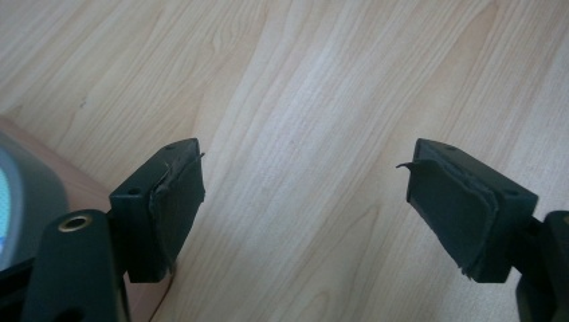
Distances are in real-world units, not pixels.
The point at (67, 106) and the point at (399, 282) sit about 26.7 cm from each other.
The point at (153, 50) and the point at (372, 110) sit about 18.0 cm from each other.
The point at (140, 191) and the point at (215, 52) sit about 16.7 cm from each other.
Depth-wise, of the point at (140, 191) and the point at (215, 52), the nearer is the point at (140, 191).
As far as I can tell, the point at (399, 282) is 13.1 cm from the camera.
Of the point at (71, 307) and the point at (153, 50), the one in front from the camera's view is the point at (71, 307).
The distance between the lens and the point at (67, 106) is 23.2 cm.
